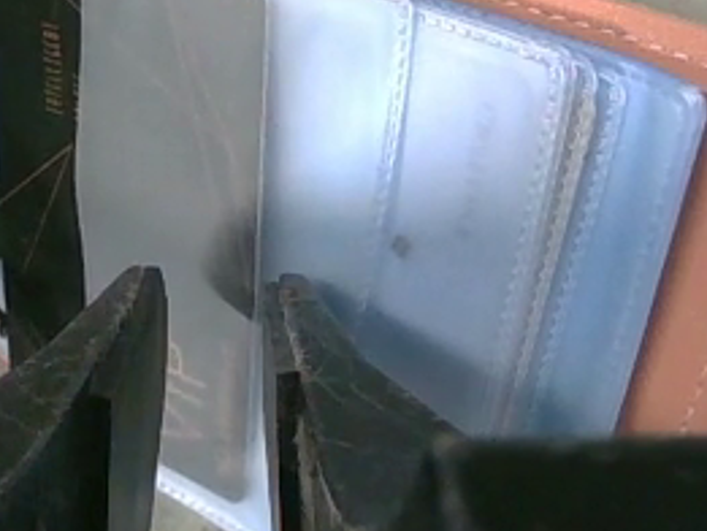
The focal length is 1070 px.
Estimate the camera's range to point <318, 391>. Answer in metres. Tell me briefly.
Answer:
Measured from the camera, point <318, 391> is 0.099 metres away.
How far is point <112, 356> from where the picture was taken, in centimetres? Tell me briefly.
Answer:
In this image, the depth of point <112, 356> is roughly 10.9 centimetres.
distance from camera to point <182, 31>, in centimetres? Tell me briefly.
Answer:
Point <182, 31> lies at roughly 14.0 centimetres from the camera.
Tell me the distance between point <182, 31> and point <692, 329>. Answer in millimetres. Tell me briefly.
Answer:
Going straight from point <182, 31> to point <692, 329> covers 74 millimetres.
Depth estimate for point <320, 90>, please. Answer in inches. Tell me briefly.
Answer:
Point <320, 90> lies at roughly 5.3 inches from the camera.
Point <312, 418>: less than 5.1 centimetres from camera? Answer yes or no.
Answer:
No.
